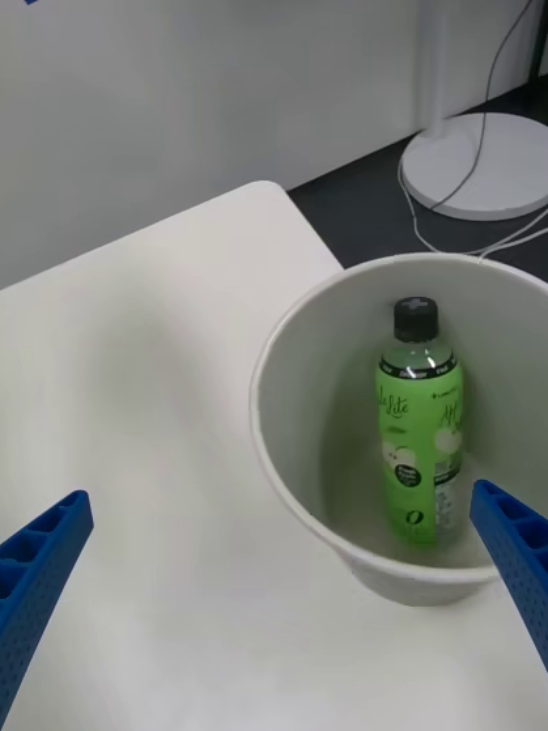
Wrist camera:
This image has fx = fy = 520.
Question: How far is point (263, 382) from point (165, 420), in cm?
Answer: About 30.1 cm apart.

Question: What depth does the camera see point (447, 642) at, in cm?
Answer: The depth is 41.5 cm.

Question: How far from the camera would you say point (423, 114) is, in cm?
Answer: About 192.5 cm from the camera.

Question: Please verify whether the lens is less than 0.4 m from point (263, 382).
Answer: yes

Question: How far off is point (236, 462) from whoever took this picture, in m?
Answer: Maybe 0.541 m.

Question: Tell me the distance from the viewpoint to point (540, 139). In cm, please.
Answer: Maybe 177.9 cm.

